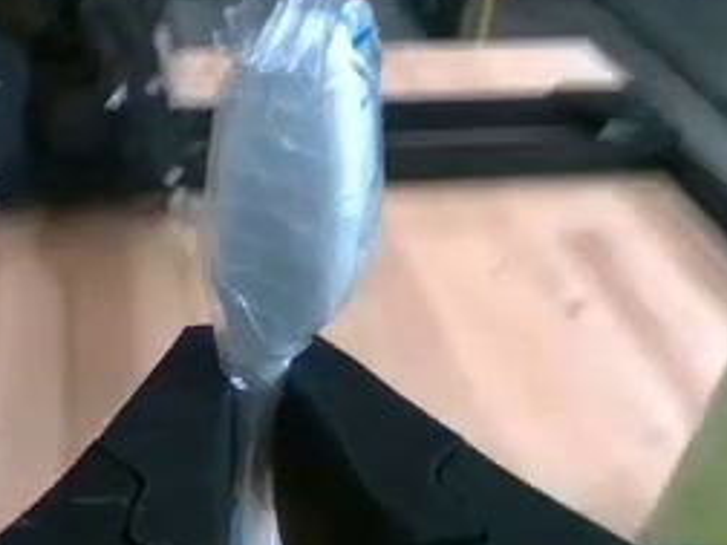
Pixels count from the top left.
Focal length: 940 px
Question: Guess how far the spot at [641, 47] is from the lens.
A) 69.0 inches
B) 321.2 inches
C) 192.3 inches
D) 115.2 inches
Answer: D

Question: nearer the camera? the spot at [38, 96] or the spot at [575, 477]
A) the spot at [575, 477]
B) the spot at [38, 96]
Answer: A

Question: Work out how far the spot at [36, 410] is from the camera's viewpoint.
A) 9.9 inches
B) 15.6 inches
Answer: B

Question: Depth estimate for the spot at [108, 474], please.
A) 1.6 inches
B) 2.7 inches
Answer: B

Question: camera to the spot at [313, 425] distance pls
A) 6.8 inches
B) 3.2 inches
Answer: B

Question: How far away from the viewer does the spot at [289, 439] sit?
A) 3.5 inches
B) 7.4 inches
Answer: A

